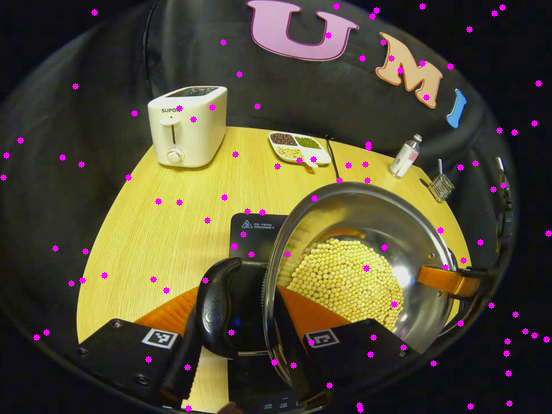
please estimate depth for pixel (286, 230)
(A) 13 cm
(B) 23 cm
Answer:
(A) 13 cm
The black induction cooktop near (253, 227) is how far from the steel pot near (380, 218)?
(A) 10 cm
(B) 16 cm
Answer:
(B) 16 cm
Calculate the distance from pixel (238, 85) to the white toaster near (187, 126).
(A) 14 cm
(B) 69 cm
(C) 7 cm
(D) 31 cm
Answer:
(D) 31 cm
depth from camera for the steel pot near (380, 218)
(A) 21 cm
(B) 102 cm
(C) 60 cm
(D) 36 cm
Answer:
(A) 21 cm
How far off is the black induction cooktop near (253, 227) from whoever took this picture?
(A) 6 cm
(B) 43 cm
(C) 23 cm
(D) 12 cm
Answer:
(C) 23 cm
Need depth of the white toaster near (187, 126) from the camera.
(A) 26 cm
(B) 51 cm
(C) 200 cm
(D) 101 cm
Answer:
(A) 26 cm
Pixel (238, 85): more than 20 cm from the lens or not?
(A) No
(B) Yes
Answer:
(B) Yes
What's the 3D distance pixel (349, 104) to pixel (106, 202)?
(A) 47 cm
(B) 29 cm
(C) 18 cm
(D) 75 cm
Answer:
(D) 75 cm
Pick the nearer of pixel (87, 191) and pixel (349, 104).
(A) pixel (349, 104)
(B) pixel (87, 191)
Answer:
(B) pixel (87, 191)
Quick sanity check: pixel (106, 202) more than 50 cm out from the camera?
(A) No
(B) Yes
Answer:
(A) No
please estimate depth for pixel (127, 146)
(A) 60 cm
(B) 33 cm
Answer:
(B) 33 cm
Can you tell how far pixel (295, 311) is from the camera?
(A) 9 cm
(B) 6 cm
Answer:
(A) 9 cm
